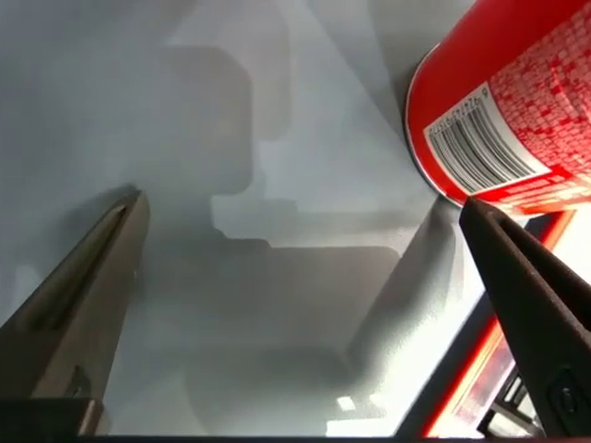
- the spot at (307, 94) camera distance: 5.3 inches.
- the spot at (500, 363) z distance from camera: 5.2 inches.
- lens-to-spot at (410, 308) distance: 5.2 inches.
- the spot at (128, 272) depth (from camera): 4.3 inches.
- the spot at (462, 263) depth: 5.4 inches.
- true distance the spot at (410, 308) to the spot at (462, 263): 1.0 inches.
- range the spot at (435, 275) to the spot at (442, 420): 1.8 inches.
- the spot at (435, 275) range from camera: 5.3 inches.
